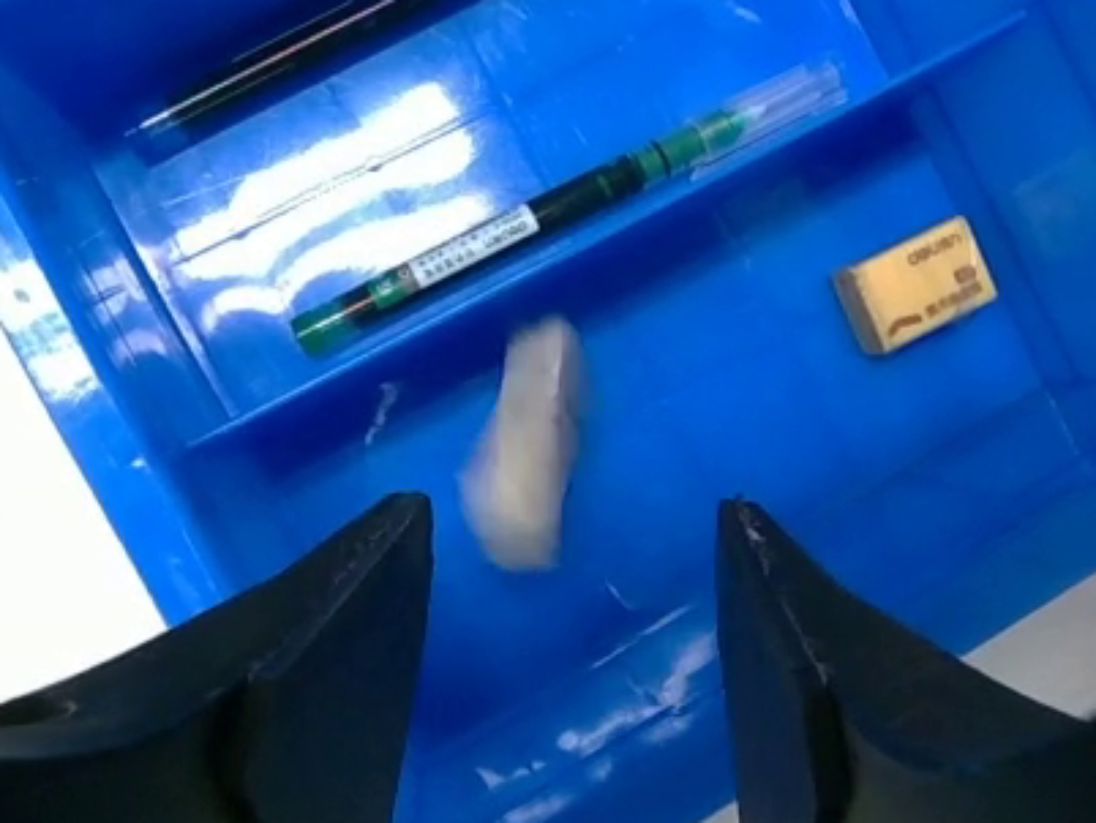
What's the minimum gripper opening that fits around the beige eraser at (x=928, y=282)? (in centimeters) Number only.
2.2
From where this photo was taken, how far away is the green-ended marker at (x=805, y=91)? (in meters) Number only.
0.252
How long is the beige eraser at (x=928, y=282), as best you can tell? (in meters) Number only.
0.034
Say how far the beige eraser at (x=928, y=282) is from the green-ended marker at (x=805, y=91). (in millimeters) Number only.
53
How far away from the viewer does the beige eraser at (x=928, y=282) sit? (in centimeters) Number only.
25.1
